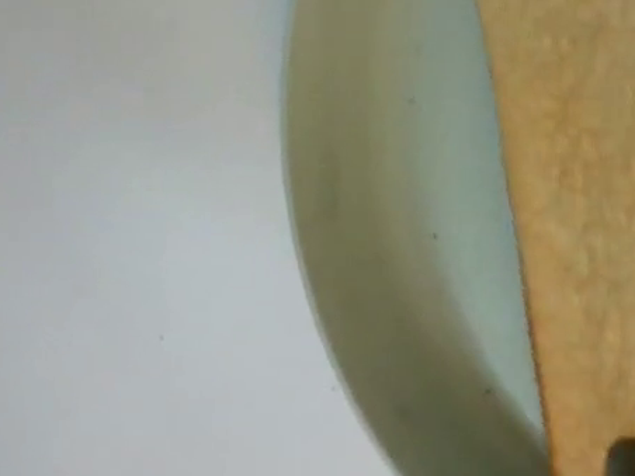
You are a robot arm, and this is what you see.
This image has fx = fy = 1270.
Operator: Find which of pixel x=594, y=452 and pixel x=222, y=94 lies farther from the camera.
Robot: pixel x=222, y=94
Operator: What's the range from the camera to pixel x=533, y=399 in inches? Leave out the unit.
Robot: 8.9
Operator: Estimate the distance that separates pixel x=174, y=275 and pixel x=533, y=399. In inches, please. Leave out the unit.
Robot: 3.6
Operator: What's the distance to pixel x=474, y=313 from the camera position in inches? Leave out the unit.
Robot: 9.1
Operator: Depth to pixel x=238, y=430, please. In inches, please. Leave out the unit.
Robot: 10.7
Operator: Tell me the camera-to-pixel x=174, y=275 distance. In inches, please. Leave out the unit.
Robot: 11.1
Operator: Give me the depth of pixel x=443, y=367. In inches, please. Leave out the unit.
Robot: 9.2
